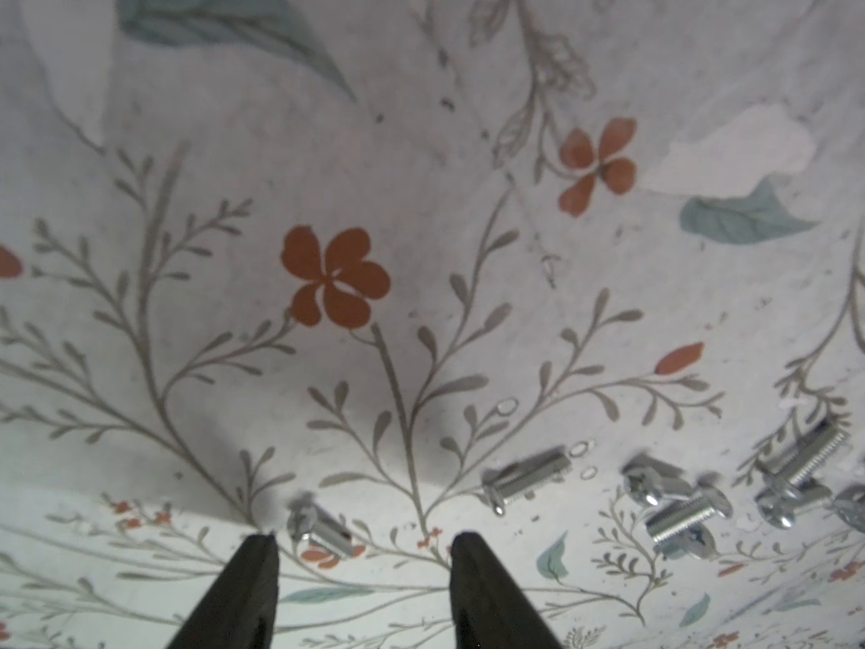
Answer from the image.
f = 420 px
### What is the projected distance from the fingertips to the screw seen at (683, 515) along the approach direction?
Roughly 1.0 in ahead of the tips.

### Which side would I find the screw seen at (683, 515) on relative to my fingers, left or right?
Right.

